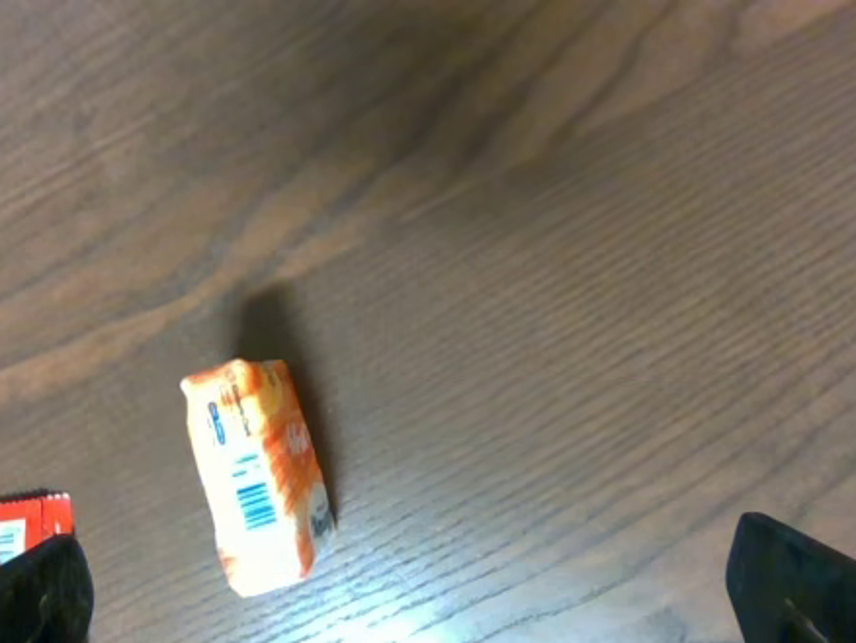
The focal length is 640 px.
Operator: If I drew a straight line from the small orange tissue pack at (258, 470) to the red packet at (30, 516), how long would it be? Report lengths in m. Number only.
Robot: 0.130
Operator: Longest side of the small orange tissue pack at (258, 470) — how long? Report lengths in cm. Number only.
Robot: 7.4
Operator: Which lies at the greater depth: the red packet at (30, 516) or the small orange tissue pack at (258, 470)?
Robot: red packet
